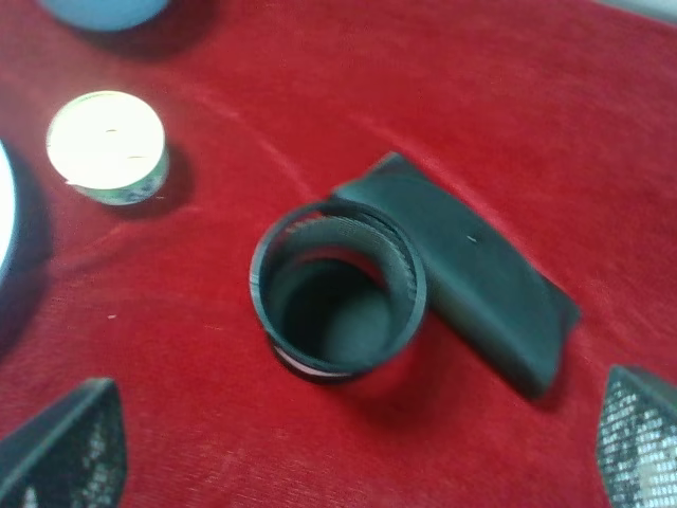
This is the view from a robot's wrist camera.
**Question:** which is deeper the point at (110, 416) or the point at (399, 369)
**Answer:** The point at (399, 369)

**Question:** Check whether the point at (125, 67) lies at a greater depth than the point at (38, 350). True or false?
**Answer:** True

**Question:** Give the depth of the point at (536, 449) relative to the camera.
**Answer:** 40.7 centimeters

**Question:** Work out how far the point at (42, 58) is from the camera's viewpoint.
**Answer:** 44.9 centimeters

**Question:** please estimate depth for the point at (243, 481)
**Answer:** 38.3 centimeters

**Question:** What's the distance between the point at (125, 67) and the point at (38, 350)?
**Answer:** 20.2 centimeters

